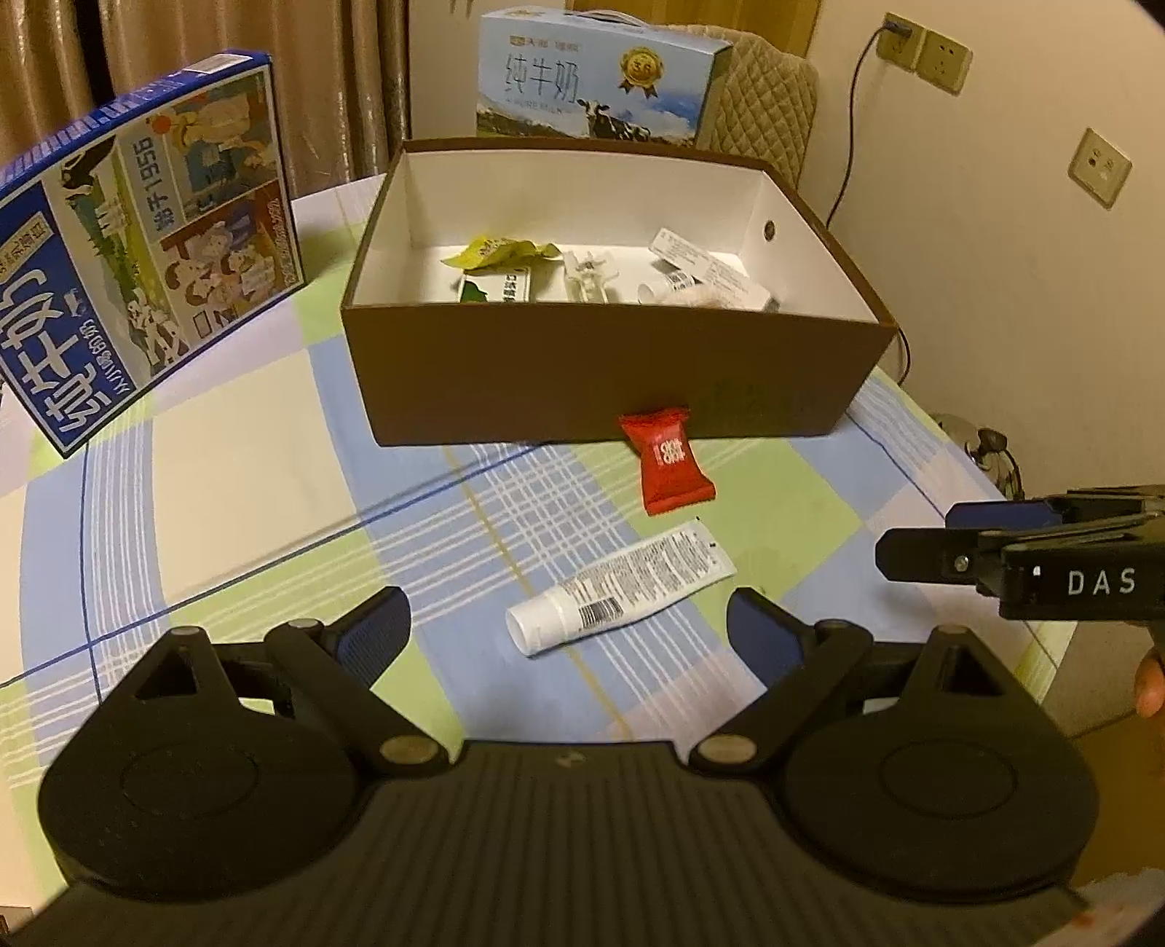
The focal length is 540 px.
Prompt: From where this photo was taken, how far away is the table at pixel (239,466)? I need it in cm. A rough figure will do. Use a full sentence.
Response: The table at pixel (239,466) is at a depth of 33 cm.

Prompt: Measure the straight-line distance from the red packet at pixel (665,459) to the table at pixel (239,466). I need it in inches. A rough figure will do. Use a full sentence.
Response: The straight-line distance between the red packet at pixel (665,459) and the table at pixel (239,466) is 11 in.

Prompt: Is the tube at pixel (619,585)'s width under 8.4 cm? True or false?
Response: true

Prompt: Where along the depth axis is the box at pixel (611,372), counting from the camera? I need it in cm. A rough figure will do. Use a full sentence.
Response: The estimated depth of the box at pixel (611,372) from the camera is 31 cm.

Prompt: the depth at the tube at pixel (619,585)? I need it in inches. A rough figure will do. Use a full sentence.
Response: The distance between the lens and the tube at pixel (619,585) is 12 in.

